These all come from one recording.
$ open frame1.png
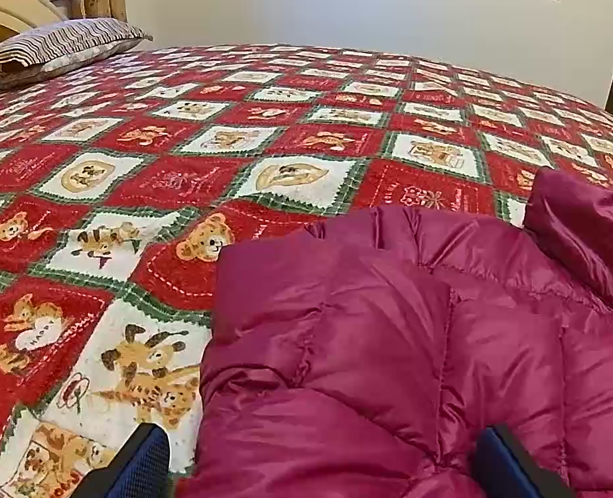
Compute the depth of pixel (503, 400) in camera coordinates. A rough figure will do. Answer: approx. 11 centimeters
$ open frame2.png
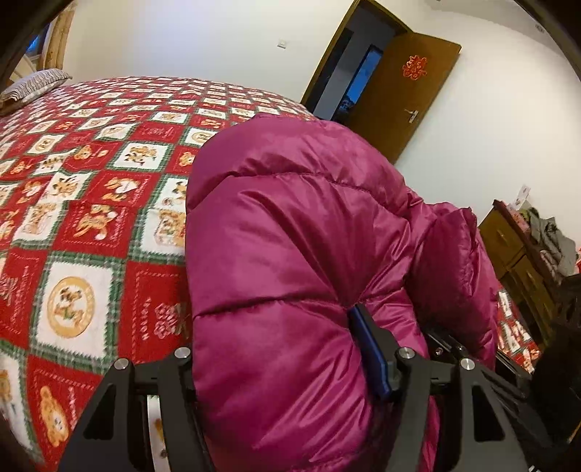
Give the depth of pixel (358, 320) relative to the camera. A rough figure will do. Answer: approx. 10 centimeters
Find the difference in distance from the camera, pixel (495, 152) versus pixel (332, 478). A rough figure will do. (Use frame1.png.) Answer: approx. 28 centimeters
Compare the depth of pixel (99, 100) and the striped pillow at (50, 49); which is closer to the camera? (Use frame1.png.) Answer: pixel (99, 100)
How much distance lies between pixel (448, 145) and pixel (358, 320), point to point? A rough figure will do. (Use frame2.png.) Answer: approx. 214 centimeters
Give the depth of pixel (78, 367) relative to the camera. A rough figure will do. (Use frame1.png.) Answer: approx. 15 centimeters
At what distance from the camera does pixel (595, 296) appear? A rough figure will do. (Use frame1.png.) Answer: approx. 16 centimeters
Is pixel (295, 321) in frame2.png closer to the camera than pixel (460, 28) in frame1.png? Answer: yes
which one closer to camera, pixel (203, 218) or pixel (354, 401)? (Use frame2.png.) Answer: pixel (354, 401)
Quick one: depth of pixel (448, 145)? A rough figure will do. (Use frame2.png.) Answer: approx. 146 centimeters
